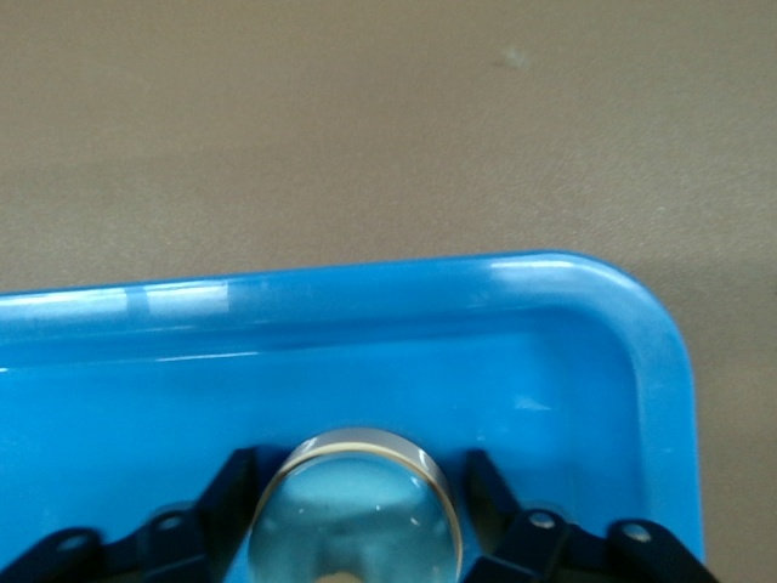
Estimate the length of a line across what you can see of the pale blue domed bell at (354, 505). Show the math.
True span ≈ 5.5 cm
Edges: (257, 505), (452, 505)
Apparent span = 452 − 257 = 195 px
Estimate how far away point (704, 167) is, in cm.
14.4
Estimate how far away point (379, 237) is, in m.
0.15
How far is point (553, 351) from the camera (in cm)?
14.5
